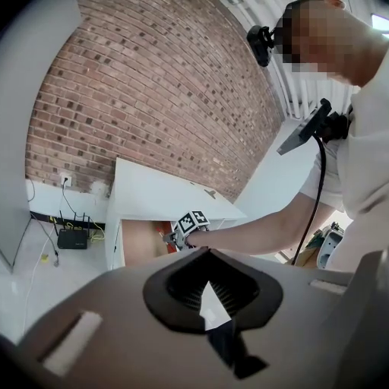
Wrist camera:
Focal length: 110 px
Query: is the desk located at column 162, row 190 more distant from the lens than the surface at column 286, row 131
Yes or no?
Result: no
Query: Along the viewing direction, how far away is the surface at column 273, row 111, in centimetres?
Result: about 133.1 cm
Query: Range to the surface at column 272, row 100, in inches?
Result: about 46.6 in
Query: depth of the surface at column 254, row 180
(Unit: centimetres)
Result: about 194.8 cm
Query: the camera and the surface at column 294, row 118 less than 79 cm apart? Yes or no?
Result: no
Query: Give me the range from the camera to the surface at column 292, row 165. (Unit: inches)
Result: about 58.9 in
